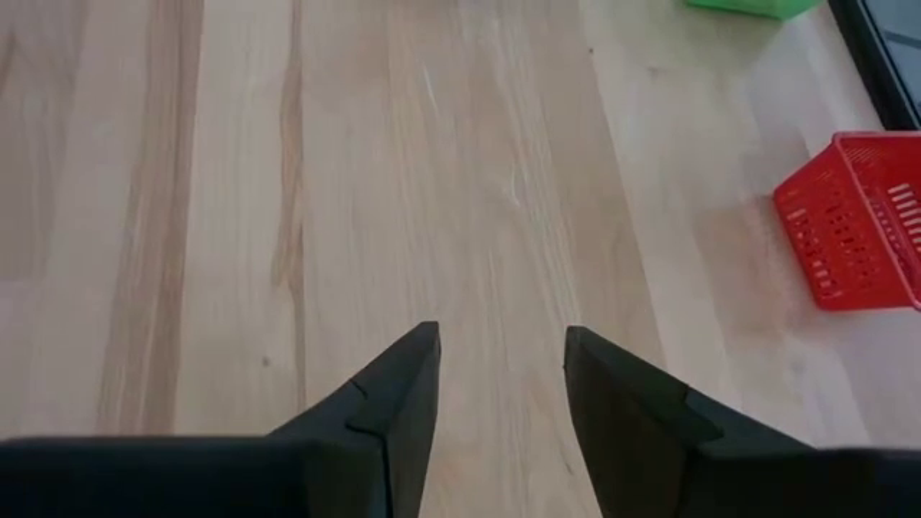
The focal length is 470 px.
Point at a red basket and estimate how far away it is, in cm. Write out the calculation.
Location: (849, 200)
Endpoints: (847, 134), (847, 308)
Apparent size = 308 - 134 = 174 px
Physical size: about 10.7 cm
Depth = focal length * physical size / apparent size = 470 * 10.7 / 174 = 28.9 cm
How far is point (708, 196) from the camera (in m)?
0.309
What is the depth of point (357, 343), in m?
0.205
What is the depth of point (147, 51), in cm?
21.8
